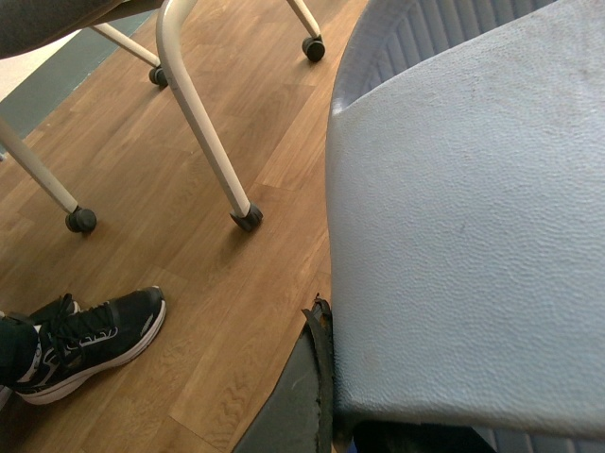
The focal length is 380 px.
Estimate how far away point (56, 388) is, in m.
0.582
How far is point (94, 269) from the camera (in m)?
0.770
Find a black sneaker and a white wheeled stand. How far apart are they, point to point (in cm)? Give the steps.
Black sneaker: pixel (89, 342), depth ≈ 57.9 cm
White wheeled stand: pixel (250, 214), depth ≈ 66.4 cm
Offset in the image plane ≈ 31.3 cm
Depth offset = 66.4 - 57.9 = 8.5 cm
Total distance = √(offset in the image plane² + depth offset²) = √(31.3² + 8.5²) = 32.4 cm
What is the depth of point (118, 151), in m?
0.991
